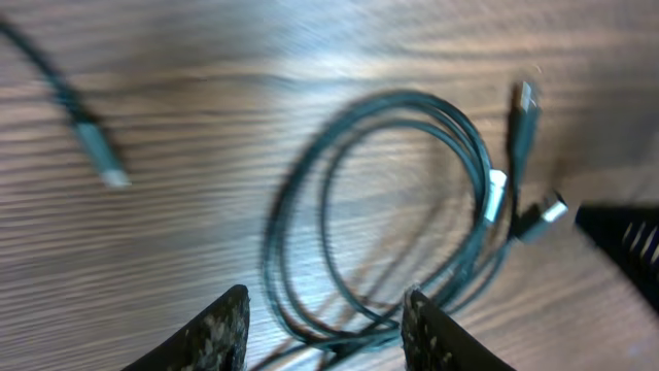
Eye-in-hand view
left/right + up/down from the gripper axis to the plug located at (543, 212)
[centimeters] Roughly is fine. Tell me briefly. The gripper should go 13 centimeters right and 3 centimeters down.
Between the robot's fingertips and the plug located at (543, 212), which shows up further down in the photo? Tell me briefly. In the photo, the robot's fingertips appear further down.
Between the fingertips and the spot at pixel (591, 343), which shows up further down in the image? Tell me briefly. In the image, the spot at pixel (591, 343) appears further down.
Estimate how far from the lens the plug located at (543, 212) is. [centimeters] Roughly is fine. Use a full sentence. The camera is separated from the plug located at (543, 212) by 20 centimeters.
